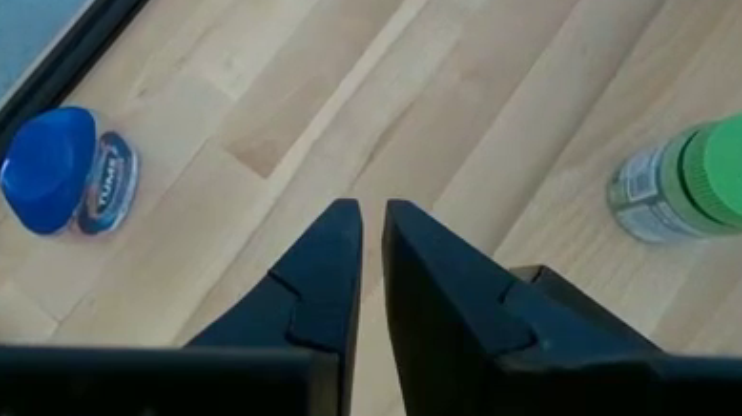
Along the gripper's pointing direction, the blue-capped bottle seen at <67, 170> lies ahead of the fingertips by 194 millimeters.
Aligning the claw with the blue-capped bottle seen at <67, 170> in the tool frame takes 140 millimeters left and 77 millimeters down.
